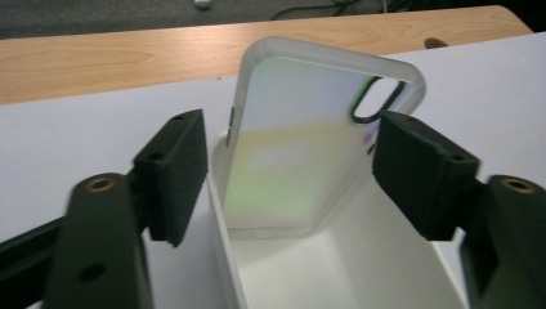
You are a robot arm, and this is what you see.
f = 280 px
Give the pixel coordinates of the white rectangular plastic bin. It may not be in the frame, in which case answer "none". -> (335, 271)
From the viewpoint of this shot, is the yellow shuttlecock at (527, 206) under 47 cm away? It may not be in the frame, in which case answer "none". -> none
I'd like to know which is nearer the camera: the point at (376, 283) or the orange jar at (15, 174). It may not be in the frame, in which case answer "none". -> none
